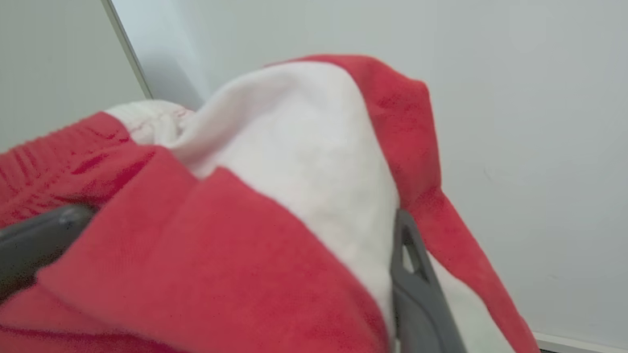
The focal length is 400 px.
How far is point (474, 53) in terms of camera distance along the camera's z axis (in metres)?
0.504

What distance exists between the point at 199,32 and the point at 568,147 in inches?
29.95

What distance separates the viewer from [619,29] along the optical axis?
377 mm

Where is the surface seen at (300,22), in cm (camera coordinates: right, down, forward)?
(-2.1, -26.0, 69.6)

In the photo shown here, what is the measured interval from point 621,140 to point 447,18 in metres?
0.272

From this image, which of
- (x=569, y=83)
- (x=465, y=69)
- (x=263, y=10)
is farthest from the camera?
(x=263, y=10)

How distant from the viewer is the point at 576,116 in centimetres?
44.4

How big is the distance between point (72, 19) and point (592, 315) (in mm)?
865

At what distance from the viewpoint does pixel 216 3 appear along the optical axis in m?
0.817

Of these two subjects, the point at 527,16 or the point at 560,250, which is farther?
the point at 560,250

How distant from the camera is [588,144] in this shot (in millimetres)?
444

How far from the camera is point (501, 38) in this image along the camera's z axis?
1.547 feet

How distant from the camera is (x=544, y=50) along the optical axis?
17.34 inches

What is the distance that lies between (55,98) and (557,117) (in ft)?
2.176

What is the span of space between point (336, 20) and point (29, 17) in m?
0.398

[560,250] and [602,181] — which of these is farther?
[560,250]

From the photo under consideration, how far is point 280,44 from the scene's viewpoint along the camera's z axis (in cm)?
75.1

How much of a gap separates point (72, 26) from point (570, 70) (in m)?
0.650

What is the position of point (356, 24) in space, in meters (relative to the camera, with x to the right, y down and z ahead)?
(0.065, -0.235, 0.617)

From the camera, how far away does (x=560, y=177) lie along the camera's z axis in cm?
48.5

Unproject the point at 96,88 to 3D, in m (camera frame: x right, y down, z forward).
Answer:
(-0.304, -0.123, 0.624)

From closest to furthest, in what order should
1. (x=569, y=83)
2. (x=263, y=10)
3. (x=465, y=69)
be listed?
1. (x=569, y=83)
2. (x=465, y=69)
3. (x=263, y=10)
